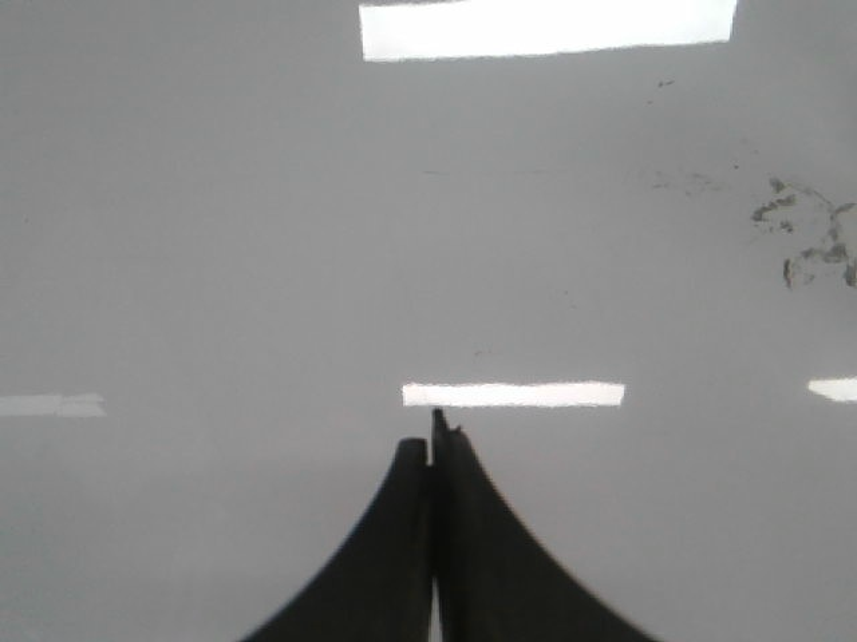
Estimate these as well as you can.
Q: how far are the fingertips from the board at (200,201) in millimeters?

285 mm

